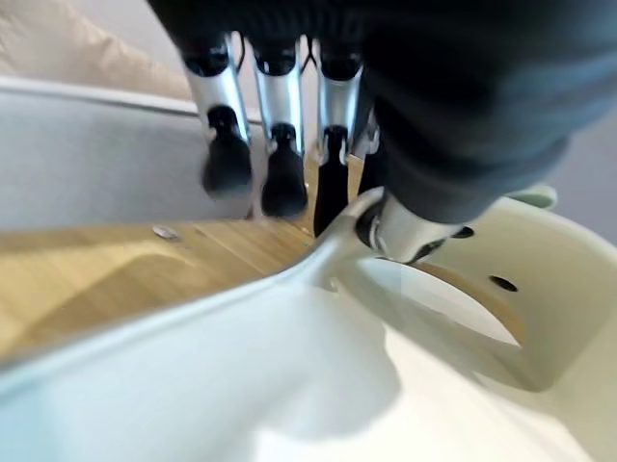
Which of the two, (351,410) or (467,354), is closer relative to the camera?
(351,410)

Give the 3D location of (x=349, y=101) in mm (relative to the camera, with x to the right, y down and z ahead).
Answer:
(14, -60, 124)

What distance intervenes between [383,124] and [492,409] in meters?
0.15

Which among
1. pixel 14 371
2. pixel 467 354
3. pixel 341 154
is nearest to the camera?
pixel 14 371

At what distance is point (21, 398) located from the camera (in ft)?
0.31

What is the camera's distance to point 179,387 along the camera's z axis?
0.371ft

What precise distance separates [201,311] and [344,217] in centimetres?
8.1

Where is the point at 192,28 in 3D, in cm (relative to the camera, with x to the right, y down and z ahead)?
(-2.9, -5.1, 7.0)

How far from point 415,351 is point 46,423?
0.505 ft

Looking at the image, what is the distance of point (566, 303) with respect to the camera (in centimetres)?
15.3

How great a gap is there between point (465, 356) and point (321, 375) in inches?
3.69

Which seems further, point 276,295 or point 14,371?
point 276,295

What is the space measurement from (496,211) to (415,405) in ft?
0.32

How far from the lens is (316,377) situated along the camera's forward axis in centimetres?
13.3

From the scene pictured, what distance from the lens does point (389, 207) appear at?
103 millimetres

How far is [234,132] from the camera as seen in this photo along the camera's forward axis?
0.12m

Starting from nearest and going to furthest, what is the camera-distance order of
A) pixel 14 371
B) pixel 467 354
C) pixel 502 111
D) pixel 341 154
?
pixel 502 111 < pixel 14 371 < pixel 341 154 < pixel 467 354

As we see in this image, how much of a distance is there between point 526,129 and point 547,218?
0.371 ft

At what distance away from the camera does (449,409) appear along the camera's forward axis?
0.14 meters

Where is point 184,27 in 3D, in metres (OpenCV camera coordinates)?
(-0.031, -0.052, 0.071)

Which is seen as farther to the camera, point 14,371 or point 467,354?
point 467,354

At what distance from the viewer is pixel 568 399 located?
6.47 inches

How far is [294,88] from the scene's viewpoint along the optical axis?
0.12m
